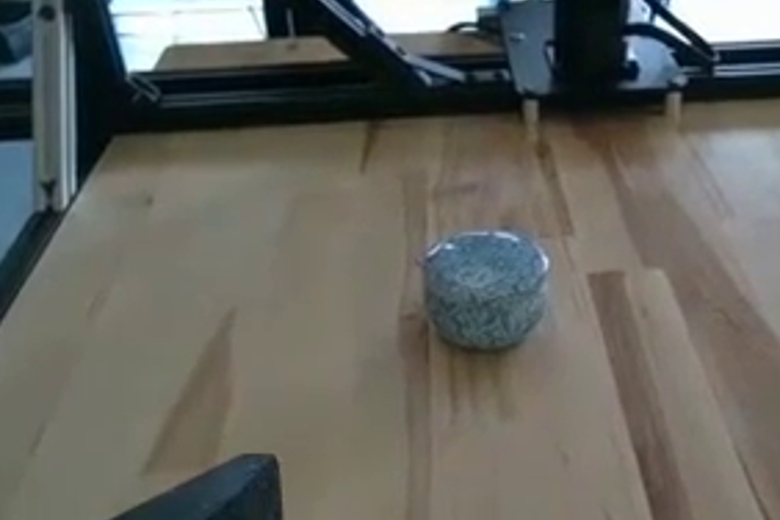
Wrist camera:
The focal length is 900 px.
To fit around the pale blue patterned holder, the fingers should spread 2 inches.
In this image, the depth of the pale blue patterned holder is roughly 17 inches.
